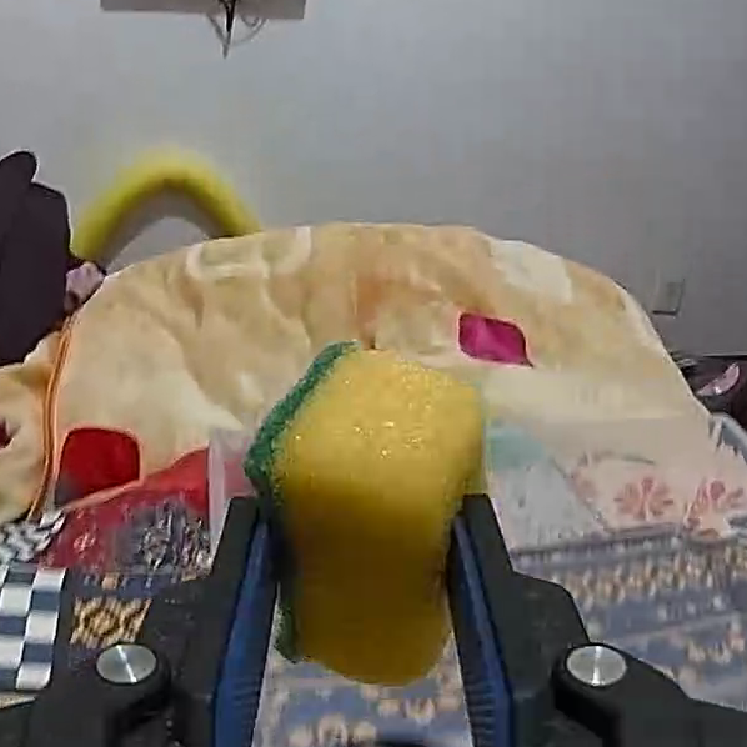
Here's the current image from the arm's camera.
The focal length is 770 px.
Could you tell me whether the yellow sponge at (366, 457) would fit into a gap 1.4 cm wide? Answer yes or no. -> No
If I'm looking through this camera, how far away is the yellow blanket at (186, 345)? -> About 80 cm
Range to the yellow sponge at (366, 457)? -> About 11 cm
